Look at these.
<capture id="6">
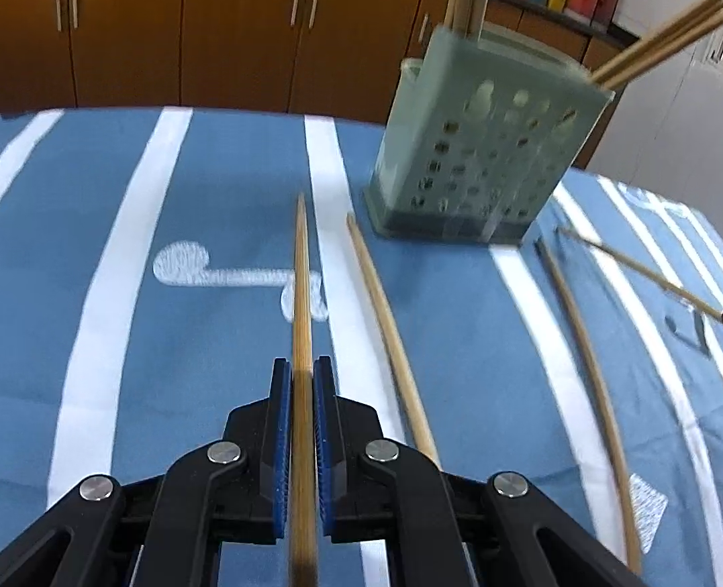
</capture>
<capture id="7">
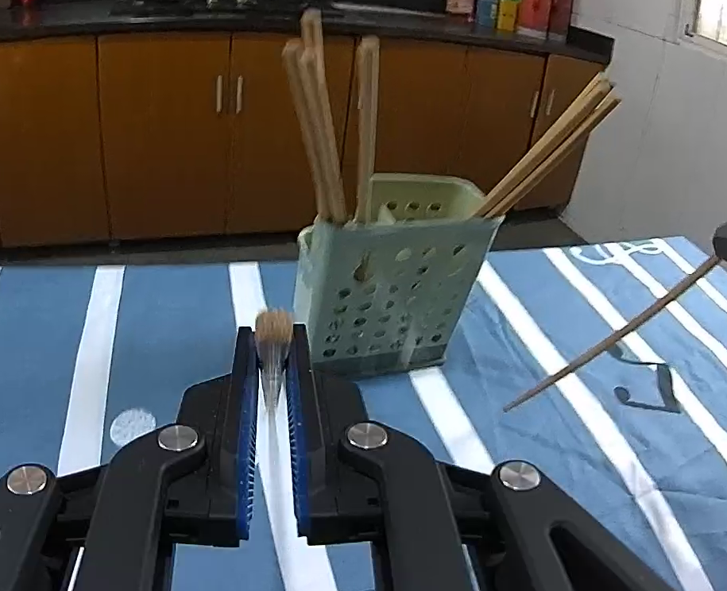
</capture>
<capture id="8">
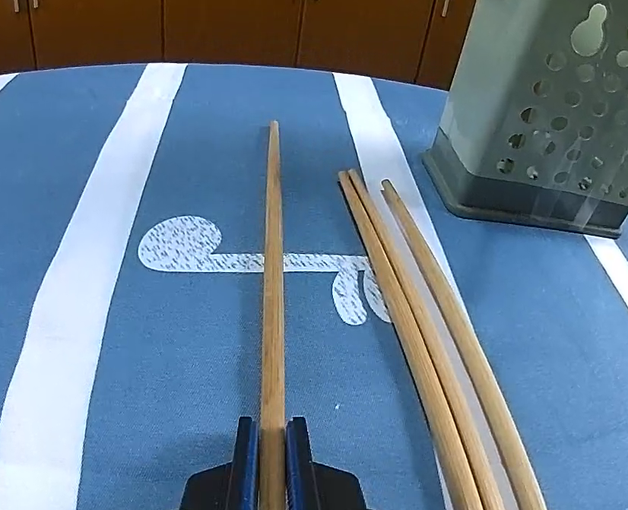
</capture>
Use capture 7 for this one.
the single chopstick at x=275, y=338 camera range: 12.3 cm
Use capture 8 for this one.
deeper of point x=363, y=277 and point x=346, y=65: point x=346, y=65
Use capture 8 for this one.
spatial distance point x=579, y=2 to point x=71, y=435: 23.4 cm
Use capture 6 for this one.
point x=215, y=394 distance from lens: 17.7 cm
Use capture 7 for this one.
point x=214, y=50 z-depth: 118.6 cm
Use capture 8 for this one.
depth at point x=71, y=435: 11.3 cm
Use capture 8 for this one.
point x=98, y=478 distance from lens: 10.6 cm
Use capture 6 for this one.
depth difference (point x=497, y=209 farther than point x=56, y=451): 14.6 cm
